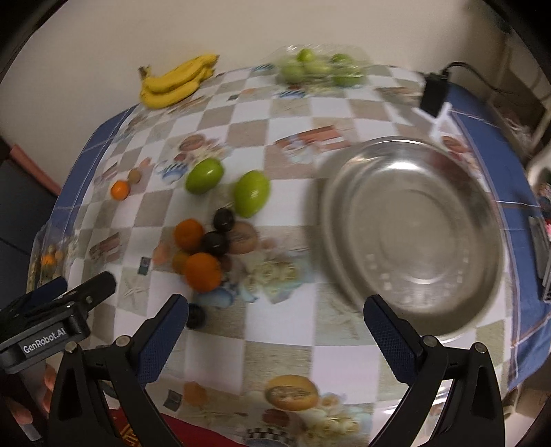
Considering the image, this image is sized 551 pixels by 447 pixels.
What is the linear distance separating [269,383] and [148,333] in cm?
15.3

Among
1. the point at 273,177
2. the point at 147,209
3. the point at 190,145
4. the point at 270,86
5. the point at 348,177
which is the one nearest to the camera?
the point at 348,177

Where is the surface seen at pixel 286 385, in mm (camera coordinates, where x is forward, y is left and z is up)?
(167, -12, -143)

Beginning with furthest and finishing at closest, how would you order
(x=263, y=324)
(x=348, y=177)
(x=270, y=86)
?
(x=270, y=86), (x=348, y=177), (x=263, y=324)

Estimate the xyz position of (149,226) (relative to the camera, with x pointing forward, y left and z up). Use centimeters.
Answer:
(26.7, 18.1, 1.5)

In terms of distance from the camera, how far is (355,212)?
217 millimetres

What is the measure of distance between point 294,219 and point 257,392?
0.189 meters

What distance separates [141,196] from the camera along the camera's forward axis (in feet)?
0.966

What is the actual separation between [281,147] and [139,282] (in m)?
0.268

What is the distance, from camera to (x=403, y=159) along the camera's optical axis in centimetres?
22.2

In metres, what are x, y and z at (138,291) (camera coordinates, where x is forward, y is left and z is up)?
(0.232, 0.180, -0.072)

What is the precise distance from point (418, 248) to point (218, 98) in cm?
43.8

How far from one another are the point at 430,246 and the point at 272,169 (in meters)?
0.216

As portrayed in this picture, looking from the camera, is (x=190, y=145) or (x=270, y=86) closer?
(x=190, y=145)

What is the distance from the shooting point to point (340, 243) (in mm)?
193

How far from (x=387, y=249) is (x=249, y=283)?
150mm

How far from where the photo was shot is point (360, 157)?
0.710 ft

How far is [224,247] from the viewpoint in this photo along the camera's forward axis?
0.220 m

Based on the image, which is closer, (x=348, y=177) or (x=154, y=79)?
(x=348, y=177)

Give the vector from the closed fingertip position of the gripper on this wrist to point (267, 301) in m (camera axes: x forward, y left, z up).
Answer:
(0.074, 0.008, -0.028)

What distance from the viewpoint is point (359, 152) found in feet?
0.702

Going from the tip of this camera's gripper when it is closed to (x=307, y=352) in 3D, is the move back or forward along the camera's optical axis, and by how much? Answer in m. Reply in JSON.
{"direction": "forward", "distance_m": 0.048}

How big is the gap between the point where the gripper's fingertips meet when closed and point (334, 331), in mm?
94

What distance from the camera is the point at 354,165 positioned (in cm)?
21.7

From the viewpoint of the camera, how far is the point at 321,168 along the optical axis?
0.250m

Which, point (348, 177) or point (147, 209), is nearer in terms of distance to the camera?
point (348, 177)

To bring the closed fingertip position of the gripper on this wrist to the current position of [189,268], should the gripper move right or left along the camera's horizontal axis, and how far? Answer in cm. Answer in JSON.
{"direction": "left", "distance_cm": 8.4}
